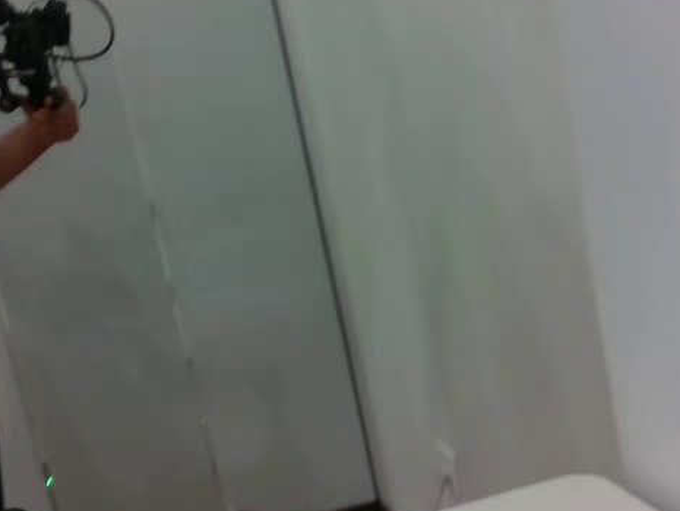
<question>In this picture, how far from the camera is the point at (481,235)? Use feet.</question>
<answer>3.8</answer>
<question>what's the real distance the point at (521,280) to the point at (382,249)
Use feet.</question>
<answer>1.6</answer>
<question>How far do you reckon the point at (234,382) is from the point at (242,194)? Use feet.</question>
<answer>1.5</answer>
